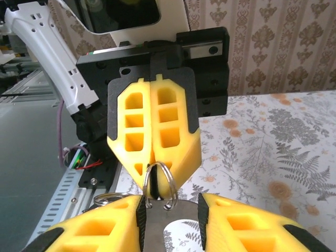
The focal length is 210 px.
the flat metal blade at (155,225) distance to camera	10.5 cm.
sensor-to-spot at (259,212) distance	7.1 cm.
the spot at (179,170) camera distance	10.4 cm.
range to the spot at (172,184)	9.9 cm.
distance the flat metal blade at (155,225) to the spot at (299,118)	57.5 cm.
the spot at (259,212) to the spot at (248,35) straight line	67.2 cm.
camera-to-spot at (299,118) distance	54.9 cm.
